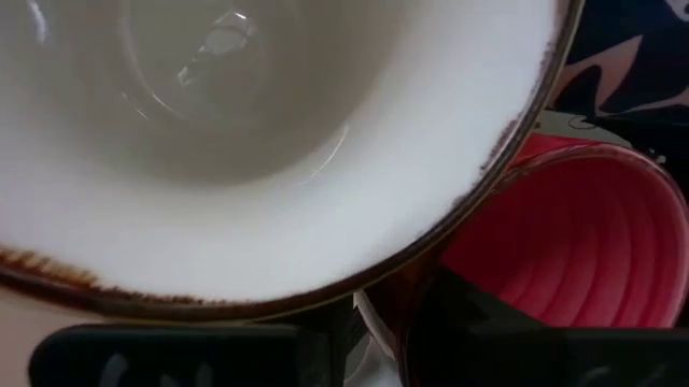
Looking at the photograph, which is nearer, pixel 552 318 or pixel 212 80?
pixel 552 318

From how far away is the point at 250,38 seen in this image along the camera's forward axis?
13.8cm

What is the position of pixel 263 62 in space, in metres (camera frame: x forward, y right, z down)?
(0.143, -0.034, -0.055)

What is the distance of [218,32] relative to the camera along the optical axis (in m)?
0.133

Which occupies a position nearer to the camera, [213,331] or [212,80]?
[213,331]

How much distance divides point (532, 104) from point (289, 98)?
0.114m

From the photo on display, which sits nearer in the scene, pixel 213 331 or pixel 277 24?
pixel 213 331

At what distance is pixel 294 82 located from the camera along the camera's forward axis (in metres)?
0.150

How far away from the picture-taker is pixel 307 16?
0.144 m

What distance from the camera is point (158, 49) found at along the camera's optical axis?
0.128 metres

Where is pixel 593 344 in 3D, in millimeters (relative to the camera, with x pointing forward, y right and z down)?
(36, 26, 15)

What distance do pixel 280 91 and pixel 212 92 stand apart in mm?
27

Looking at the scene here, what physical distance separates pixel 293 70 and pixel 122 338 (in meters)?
0.133

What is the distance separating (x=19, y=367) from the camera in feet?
0.604

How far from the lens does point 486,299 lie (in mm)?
69

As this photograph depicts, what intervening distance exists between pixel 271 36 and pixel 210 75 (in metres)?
0.030

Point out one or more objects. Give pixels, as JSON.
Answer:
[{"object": "cream mug", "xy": [268, 151]}]

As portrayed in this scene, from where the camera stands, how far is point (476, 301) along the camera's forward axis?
2.64 inches
